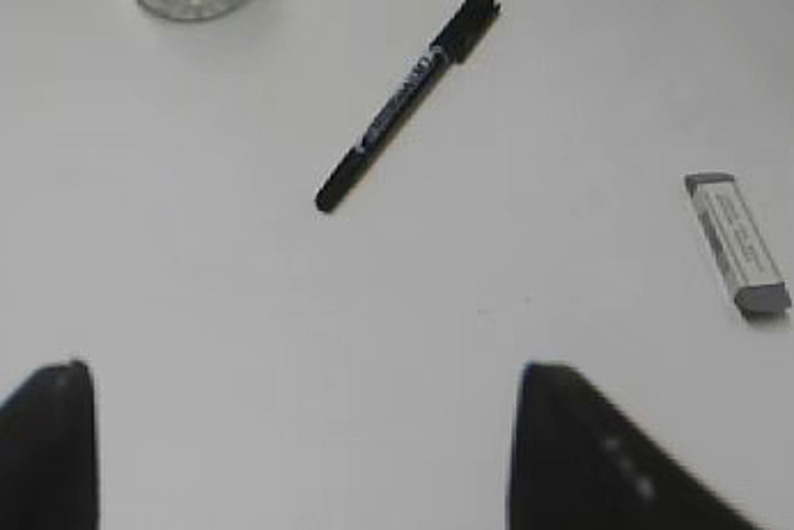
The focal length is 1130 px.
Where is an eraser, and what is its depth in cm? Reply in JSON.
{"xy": [746, 265], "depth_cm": 40.5}
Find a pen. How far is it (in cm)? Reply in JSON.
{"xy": [476, 12], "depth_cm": 49.2}
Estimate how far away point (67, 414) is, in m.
0.104
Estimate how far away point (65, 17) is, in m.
0.511
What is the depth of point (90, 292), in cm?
41.6
